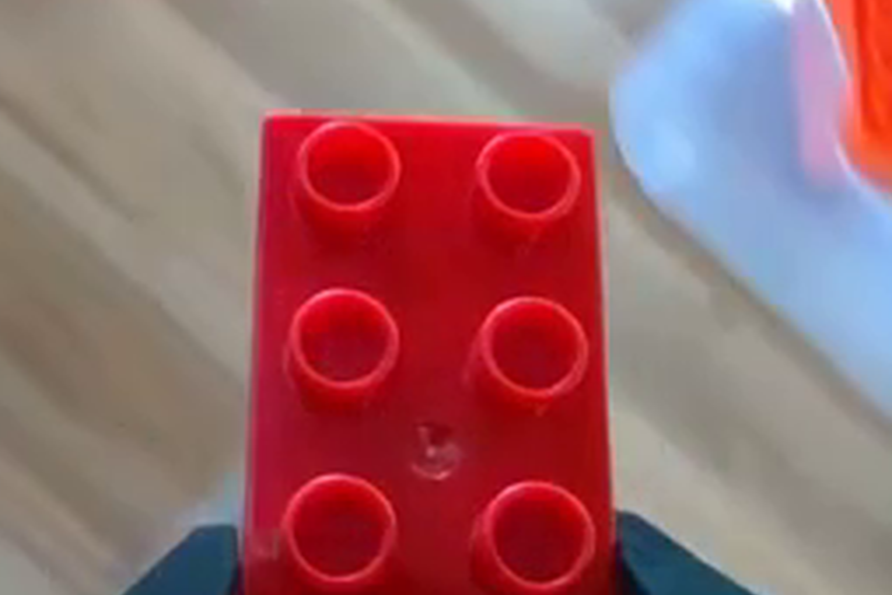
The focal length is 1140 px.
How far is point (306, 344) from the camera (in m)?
0.10
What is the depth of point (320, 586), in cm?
9.0
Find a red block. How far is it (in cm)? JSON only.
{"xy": [432, 484], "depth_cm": 9.5}
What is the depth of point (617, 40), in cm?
31.3
